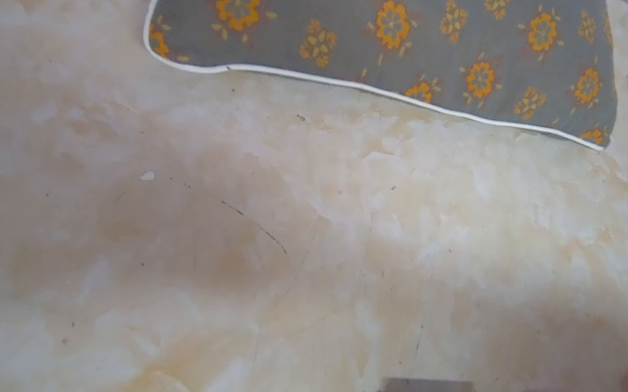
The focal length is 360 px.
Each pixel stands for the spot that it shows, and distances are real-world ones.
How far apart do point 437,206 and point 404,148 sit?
4.6 cm

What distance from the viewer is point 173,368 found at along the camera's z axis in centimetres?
17.7

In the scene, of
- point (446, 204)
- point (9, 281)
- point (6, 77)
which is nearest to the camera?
point (9, 281)

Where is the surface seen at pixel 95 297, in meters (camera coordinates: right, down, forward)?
(-0.107, 0.047, 0.172)

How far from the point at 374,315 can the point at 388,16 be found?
0.553 feet

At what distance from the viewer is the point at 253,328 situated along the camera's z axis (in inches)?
7.68

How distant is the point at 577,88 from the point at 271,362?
0.943ft

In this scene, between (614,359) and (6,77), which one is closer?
(6,77)

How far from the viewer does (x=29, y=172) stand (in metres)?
0.175

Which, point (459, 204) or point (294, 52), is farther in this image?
point (459, 204)

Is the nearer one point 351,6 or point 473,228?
point 351,6

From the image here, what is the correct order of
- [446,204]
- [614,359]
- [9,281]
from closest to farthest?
[9,281]
[446,204]
[614,359]

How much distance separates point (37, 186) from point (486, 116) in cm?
28.7

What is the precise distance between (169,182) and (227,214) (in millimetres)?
36

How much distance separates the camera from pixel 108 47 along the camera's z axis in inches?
8.03

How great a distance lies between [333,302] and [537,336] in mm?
166

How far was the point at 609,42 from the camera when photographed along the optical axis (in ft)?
0.975

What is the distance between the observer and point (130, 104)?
0.658 feet

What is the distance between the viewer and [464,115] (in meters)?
0.269

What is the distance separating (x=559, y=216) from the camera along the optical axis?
30.5cm

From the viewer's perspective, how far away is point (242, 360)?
0.189 m

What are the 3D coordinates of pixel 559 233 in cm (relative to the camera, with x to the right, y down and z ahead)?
(20.2, 2.9, 30.0)

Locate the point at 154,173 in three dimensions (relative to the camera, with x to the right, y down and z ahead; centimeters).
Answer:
(-8.7, -1.1, 19.6)
